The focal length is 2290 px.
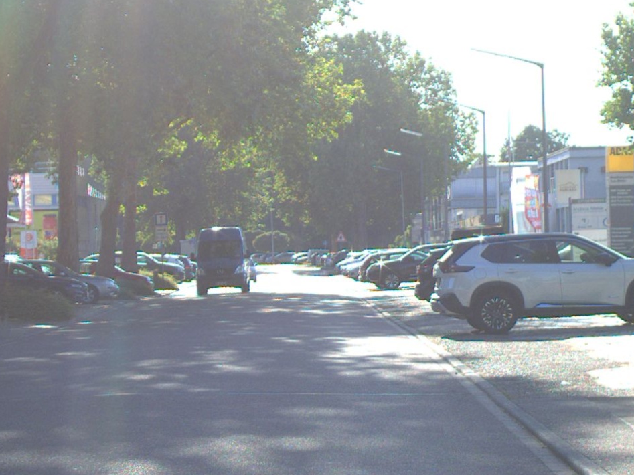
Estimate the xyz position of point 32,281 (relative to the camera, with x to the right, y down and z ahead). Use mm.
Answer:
(-7160, 1101, 57837)

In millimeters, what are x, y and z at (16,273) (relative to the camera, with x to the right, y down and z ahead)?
(-7461, 895, 57016)

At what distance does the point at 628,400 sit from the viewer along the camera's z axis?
22.1 metres

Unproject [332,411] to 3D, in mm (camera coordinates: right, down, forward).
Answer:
(145, 1653, 21892)

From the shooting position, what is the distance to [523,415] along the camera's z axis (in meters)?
21.5

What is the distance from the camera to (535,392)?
24202mm

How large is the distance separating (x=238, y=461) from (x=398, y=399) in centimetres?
636

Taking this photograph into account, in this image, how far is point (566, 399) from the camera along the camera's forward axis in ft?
74.1

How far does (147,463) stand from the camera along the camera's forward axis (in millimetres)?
16928

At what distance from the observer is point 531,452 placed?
17.9 m

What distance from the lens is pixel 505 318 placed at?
39500 millimetres

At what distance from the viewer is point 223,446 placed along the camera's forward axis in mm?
18308

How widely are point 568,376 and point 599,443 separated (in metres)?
8.10

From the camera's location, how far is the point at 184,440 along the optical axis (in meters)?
18.8

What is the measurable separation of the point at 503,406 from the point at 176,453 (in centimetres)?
600
